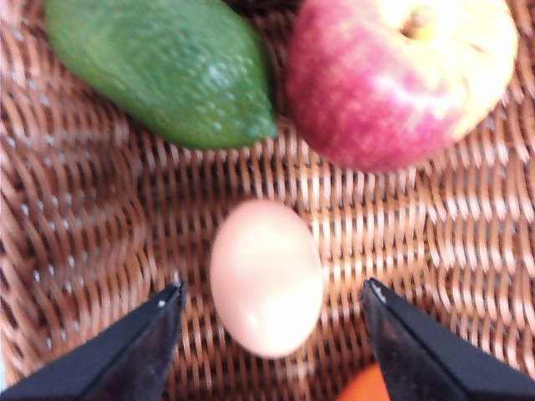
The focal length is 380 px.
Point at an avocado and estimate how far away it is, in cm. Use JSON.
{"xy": [164, 71], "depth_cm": 11.2}
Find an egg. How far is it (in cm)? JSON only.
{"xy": [266, 276], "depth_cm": 13.2}
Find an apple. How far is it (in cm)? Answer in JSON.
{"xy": [397, 80], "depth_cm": 10.1}
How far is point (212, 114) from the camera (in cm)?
12.2
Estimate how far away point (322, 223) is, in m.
0.174
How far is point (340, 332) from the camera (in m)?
0.179
